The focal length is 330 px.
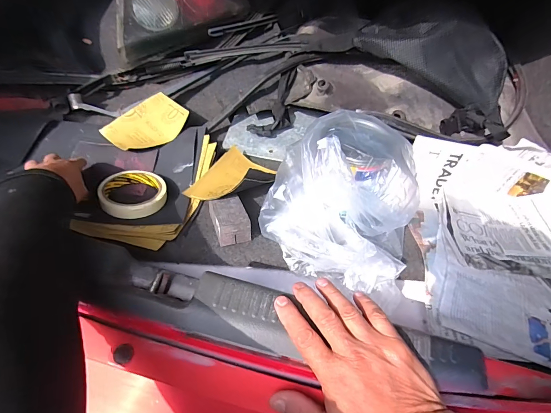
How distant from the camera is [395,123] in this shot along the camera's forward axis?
58.0 centimetres

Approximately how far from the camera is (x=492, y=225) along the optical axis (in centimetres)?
53.1

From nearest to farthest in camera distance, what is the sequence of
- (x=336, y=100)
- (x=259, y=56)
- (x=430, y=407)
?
(x=430, y=407), (x=336, y=100), (x=259, y=56)

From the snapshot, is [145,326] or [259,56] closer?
[145,326]

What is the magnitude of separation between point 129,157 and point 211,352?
0.384 metres

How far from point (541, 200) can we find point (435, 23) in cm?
35.0

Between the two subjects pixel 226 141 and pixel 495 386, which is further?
pixel 226 141

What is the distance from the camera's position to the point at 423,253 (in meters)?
0.460

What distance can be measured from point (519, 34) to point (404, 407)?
2.458 ft

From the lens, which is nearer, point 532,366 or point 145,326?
point 145,326

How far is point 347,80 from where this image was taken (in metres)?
0.655

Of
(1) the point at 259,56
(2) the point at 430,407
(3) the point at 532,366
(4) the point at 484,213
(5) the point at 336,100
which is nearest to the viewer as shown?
(2) the point at 430,407

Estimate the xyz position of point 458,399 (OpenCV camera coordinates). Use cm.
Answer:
(16.5, 17.4, 30.1)

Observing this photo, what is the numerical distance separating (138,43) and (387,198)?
0.531 m

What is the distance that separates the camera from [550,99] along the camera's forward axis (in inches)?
24.29

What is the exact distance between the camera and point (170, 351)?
0.326 meters

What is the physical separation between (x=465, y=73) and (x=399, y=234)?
331 mm

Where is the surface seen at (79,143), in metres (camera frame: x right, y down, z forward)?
(-0.342, -0.110, 0.584)

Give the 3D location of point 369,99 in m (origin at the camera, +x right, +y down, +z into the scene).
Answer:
(0.178, -0.203, 0.633)

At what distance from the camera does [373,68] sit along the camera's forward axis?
2.255ft

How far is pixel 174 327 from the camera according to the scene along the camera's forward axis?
32.9 centimetres

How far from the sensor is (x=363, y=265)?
36.1 cm

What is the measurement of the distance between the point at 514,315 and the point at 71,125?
2.504ft
